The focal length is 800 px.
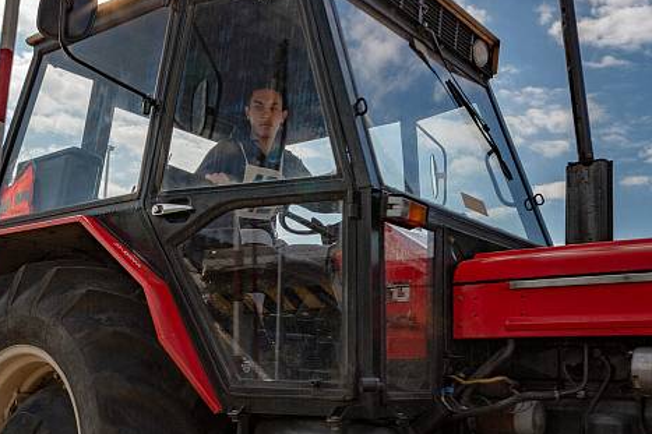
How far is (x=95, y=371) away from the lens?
9.05ft

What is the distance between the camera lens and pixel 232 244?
2850 mm

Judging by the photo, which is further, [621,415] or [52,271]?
[52,271]

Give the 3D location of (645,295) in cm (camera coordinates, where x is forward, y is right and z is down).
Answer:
(238, 97, 24)

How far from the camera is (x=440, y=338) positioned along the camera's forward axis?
272cm

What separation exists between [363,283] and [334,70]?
28.9 inches

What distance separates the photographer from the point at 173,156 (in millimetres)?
3068

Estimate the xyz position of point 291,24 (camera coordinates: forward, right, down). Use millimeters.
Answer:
(2865, -118, -670)

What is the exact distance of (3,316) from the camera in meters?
3.23

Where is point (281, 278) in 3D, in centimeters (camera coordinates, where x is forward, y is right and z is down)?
(274, -15, 21)

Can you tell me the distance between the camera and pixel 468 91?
3548mm

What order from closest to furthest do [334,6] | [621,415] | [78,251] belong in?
[621,415] < [334,6] < [78,251]

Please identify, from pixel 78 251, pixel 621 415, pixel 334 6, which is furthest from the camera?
pixel 78 251

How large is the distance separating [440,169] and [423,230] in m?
0.56

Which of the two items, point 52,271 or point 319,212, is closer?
point 319,212

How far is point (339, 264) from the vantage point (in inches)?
102

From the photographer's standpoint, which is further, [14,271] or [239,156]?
[14,271]

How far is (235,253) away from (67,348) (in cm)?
68

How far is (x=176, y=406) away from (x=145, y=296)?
42cm

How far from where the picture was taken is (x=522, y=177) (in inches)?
145

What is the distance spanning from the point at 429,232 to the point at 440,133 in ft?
2.23

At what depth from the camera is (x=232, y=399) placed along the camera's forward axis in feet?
8.84

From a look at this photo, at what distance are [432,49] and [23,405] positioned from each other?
2147 millimetres
